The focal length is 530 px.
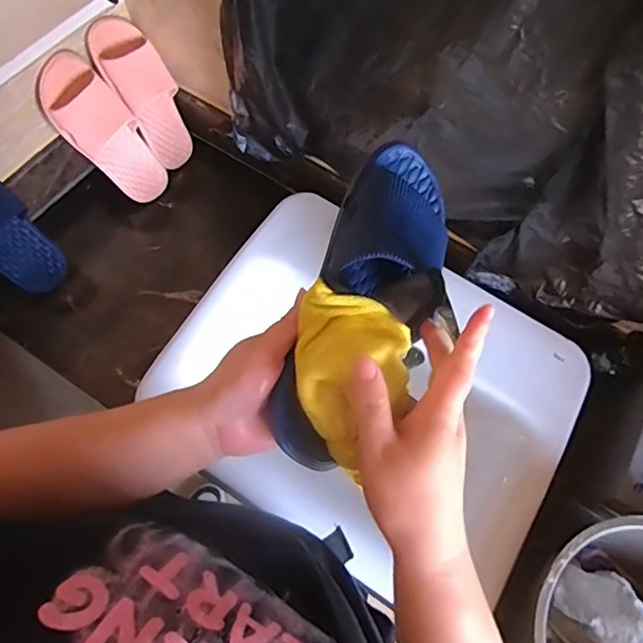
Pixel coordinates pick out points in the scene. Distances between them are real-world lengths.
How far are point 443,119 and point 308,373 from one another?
336 millimetres

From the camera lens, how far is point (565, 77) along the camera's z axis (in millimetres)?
435

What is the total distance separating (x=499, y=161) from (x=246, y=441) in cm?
42.1

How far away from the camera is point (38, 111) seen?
779 millimetres

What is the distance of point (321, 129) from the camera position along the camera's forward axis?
727 mm

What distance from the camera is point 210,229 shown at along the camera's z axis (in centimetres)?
93.4

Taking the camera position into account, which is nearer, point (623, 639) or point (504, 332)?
point (623, 639)

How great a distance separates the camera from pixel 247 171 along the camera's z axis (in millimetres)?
934

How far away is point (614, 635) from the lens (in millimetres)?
637

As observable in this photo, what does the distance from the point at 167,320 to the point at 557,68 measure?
66.7 cm

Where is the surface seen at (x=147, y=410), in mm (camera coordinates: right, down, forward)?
(-130, 65, 398)

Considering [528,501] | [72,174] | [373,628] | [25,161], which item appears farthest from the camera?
[72,174]

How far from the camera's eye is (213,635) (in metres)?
0.26

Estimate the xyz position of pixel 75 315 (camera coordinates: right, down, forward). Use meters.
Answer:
(-0.414, -0.013, 0.884)

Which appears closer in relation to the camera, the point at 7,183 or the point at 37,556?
the point at 37,556

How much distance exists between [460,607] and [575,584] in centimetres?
47.2

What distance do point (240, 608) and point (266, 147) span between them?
0.71m

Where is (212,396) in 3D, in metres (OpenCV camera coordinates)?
(-0.080, 0.054, 0.388)

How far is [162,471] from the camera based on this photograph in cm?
39.1

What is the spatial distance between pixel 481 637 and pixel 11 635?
0.24 metres

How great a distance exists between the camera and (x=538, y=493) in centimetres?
73.5

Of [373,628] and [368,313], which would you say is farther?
[373,628]

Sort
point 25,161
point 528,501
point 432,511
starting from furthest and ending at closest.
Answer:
1. point 25,161
2. point 528,501
3. point 432,511
